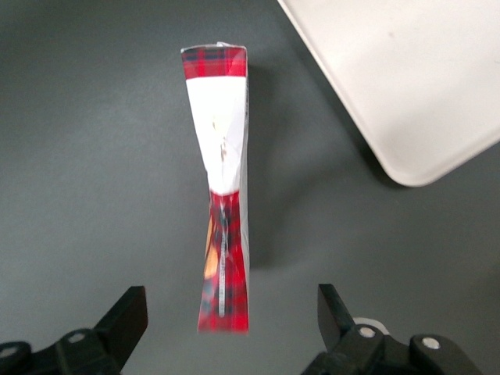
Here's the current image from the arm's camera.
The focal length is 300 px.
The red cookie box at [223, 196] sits 6.0 centimetres from the gripper's fingertips.
